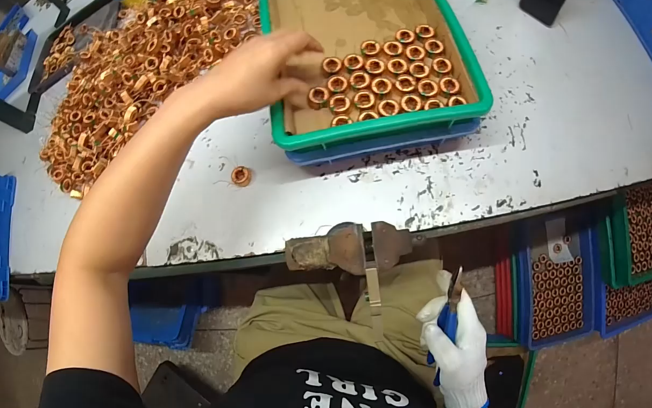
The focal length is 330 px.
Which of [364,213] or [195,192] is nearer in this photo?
[364,213]

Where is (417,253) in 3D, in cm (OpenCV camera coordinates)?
(18.1, 9.8, 62.9)

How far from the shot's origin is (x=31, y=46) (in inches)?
27.69

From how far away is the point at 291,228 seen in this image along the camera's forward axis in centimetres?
42.9

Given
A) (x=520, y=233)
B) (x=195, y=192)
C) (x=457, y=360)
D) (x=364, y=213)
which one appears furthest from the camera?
(x=520, y=233)

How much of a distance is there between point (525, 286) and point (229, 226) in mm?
789

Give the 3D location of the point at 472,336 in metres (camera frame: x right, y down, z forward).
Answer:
(0.161, 0.144, 0.314)

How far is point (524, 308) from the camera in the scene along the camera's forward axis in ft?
2.55

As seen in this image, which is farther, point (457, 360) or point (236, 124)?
point (236, 124)

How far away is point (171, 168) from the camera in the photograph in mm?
275

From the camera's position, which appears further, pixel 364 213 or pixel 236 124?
pixel 236 124

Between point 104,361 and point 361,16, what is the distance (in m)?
0.51

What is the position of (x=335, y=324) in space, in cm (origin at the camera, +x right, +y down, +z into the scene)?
(1.8, 21.6, 56.6)

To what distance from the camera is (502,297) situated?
0.94 metres

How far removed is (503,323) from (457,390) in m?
0.80

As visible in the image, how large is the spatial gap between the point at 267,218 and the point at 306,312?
24.8 cm

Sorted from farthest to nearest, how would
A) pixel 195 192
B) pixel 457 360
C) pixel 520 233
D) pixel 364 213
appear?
pixel 520 233 → pixel 195 192 → pixel 364 213 → pixel 457 360

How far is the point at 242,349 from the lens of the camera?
1.874ft

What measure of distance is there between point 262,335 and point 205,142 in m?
0.36

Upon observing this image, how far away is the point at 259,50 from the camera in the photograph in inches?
10.78

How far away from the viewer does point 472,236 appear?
106.2cm

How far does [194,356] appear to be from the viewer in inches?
45.16

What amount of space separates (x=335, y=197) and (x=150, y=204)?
0.24 metres
